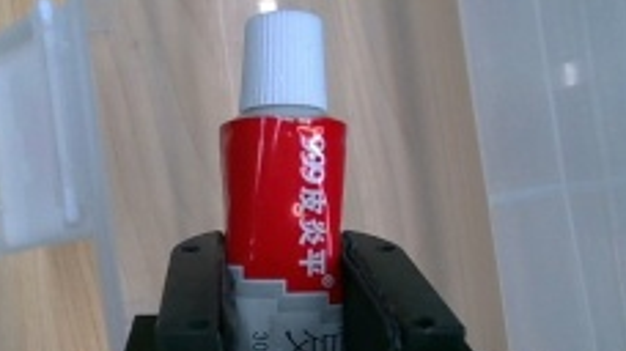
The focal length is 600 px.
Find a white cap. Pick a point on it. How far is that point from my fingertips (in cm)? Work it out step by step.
Where the fingertips would meet: at (279, 273), depth ≈ 11.2 cm
White cap: at (284, 67), depth ≈ 9.3 cm
Ahead = object depth - fingertip depth = 9.3 - 11.2 = -1.9 cm
Right of the fingertips ≈ -0.1 cm
Down from the fingertips ≈ -3.3 cm
Distance = √(ahead² + right² + down²) = √((-1.9)² + (-0.1)² + (-3.3)²) = 3.8 cm
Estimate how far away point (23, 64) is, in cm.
18.6
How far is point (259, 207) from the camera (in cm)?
9.1
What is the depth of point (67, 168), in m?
0.159
